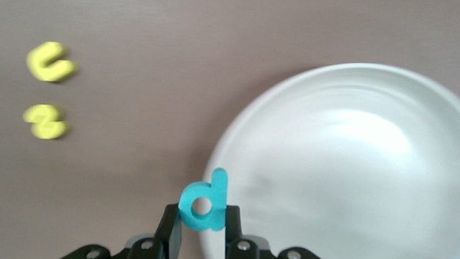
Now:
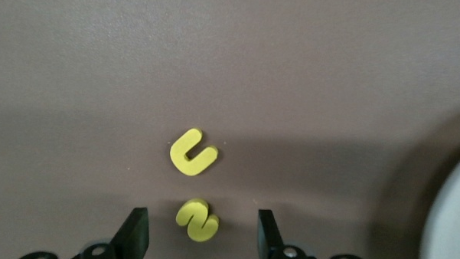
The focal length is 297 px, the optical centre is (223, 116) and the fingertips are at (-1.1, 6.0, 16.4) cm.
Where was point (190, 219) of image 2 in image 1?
[37, 119]
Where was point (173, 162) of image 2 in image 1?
[27, 66]
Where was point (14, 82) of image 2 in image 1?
out of view
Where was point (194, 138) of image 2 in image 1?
[53, 50]
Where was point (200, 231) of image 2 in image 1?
[45, 130]
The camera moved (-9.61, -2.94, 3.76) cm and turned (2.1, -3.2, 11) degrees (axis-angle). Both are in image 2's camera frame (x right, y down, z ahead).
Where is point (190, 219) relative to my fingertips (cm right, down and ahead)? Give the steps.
Same point in image 1: (37, 119)
Lens distortion: small
Corrected for the turn = (37, 119) rotated by (-2.1, 3.2, -11) degrees = (64, 162)
Shift in x = 64 - 190 = -126 px
Pixels from centre = 64 - 223 = -159 px
Depth = (focal length · move right - pixels from centre · move ahead) / shift = (297 · (-9.61) - (-159) · 3.76) / (-126) = (-2854.17 - (-597.84)) / (-126) = -2256.33 / (-126) = 17.9 cm
Right of the camera = (x - centre x) · depth / focal length = (190 - 223) · 17.9 / 297 = -2.0 cm
Down from the camera = (y - centre y) · depth / focal length = (219 - 116) · 17.9 / 297 = 6.2 cm
Offset = (right, down, depth) - fingertips = (-2.0, 6.2, 17.9) - (-1.1, 6.0, 16.4) = (-0.9, 0.2, 1.5) cm
Between the fingers? maybe
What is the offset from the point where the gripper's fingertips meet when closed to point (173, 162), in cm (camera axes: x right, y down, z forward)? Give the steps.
Same point in image 1: (27, 66)
Lens distortion: small
Corrected for the turn = (27, 66) rotated by (-2.1, 3.2, -11) degrees = (46, 114)
Shift in x = 46 - 173 = -127 px
Pixels from centre = 46 - 223 = -177 px
Depth = (focal length · move right - pixels from centre · move ahead) / shift = (297 · (-9.61) - (-177) · 3.76) / (-127) = (-2854.17 - (-665.52)) / (-127) = -2188.65 / (-127) = 17.2 cm
Right of the camera = (x - centre x) · depth / focal length = (173 - 223) · 17.2 / 297 = -2.9 cm
Down from the camera = (y - centre y) · depth / focal length = (162 - 116) · 17.2 / 297 = 2.7 cm
Offset = (right, down, depth) - fingertips = (-2.9, 2.7, 17.2) - (-1.1, 6.0, 16.4) = (-1.8, -3.3, 0.8) cm
Between the fingers? no
